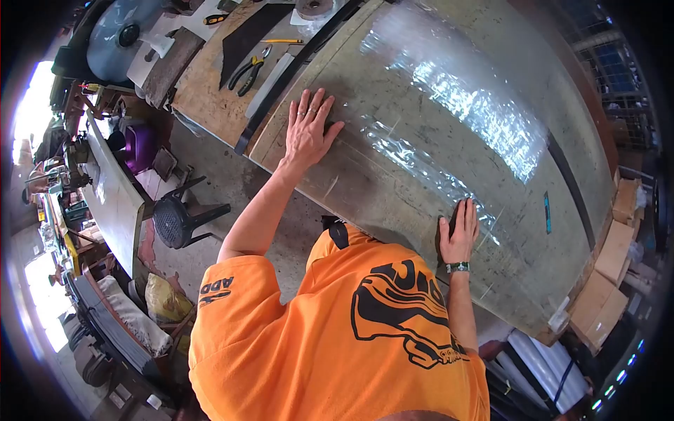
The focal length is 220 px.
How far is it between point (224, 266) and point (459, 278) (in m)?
0.476

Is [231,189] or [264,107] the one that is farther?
[231,189]

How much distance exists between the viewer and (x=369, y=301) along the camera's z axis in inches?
9.75

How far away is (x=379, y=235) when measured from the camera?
1.695 ft

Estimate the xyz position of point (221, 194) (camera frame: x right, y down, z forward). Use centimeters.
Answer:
(-84.0, -9.6, 135.1)

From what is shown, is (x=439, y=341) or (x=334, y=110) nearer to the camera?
(x=439, y=341)

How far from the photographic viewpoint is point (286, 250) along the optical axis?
1.441 metres

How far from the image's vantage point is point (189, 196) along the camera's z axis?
136.6cm

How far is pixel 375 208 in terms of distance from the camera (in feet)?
1.639

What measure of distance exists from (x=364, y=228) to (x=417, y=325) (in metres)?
0.311

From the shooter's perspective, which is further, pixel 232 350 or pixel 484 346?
pixel 484 346

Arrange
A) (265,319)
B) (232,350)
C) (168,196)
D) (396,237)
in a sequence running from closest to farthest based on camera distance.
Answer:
1. (232,350)
2. (265,319)
3. (396,237)
4. (168,196)

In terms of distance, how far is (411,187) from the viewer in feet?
1.597

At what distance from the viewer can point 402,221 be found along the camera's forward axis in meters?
0.505

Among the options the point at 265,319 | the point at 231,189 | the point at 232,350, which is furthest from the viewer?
the point at 231,189

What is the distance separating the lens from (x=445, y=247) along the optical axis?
1.498 feet

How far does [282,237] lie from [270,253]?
147 mm

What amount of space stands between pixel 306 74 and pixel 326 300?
0.464 metres

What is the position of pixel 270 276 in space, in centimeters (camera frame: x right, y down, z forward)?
(-10.5, 10.3, 30.1)

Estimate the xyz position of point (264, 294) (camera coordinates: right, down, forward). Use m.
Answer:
(-0.097, 0.110, 0.247)

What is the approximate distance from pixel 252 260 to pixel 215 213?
1.134m

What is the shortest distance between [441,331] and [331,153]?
1.325 feet

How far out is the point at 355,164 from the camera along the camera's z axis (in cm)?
47.8
